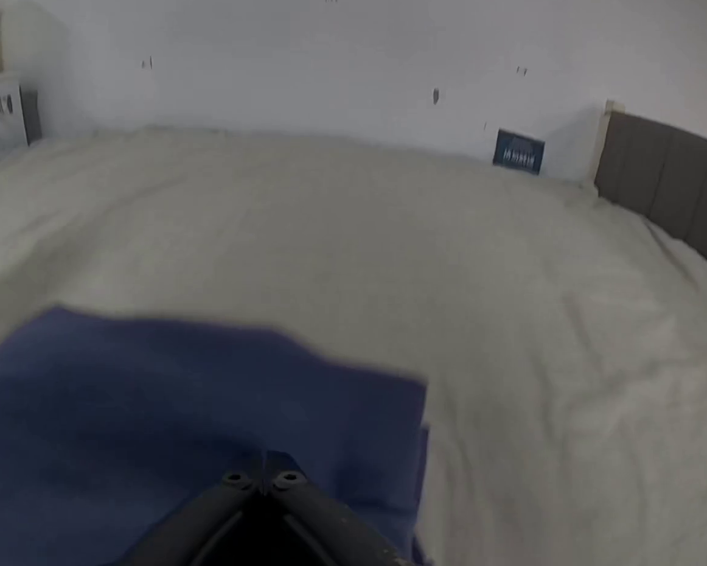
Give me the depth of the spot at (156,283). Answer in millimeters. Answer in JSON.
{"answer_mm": 235}

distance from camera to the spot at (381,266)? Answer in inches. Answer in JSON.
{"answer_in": 11.9}

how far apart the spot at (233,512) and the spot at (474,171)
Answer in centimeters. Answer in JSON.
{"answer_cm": 82.4}

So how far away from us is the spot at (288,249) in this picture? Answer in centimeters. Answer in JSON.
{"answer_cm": 30.4}

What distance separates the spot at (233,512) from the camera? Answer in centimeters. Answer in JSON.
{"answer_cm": 6.5}

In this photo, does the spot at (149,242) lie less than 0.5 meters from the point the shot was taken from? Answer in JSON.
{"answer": true}

